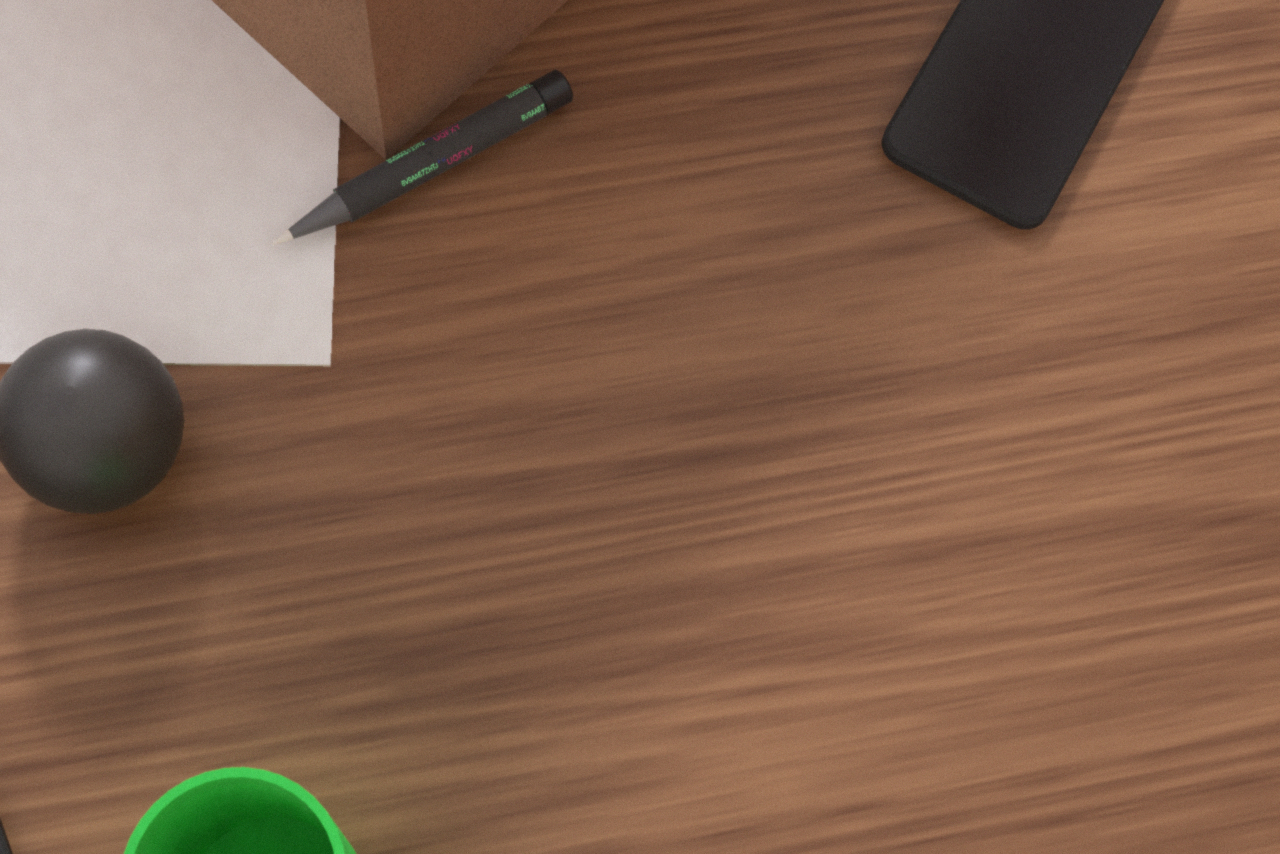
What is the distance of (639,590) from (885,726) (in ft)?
0.342

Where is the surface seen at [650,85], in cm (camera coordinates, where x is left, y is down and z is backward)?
(-0.4, -14.0, -78.3)

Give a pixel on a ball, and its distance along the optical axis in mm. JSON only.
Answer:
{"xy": [89, 421], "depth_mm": 655}

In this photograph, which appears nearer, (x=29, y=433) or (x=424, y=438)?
(x=29, y=433)

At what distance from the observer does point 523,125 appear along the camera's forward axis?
0.761 m

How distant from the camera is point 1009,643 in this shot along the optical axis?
718mm

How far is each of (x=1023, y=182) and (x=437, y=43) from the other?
0.793 feet

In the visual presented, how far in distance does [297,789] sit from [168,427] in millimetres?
159

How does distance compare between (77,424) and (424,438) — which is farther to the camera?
(424,438)

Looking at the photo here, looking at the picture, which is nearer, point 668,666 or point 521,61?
point 668,666

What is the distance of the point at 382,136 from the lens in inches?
29.25

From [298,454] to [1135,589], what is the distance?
0.323 m

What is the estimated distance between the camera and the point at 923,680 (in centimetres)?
71.2

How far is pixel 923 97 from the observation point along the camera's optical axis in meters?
0.780

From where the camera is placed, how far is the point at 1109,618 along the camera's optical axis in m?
0.724

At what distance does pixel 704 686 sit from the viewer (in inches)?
27.77

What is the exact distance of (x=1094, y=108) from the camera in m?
0.784

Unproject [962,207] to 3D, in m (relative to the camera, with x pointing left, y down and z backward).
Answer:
(-0.131, -0.089, -0.775)
